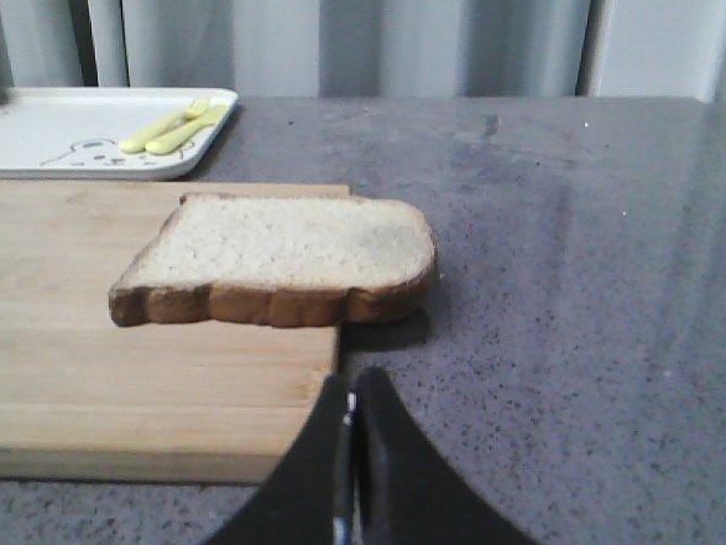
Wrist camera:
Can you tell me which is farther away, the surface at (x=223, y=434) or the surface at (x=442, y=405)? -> the surface at (x=442, y=405)
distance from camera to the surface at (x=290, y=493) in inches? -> 3.0 inches
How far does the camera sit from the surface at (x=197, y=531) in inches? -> 7.5 inches
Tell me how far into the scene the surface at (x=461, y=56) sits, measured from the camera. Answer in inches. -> 27.8 inches
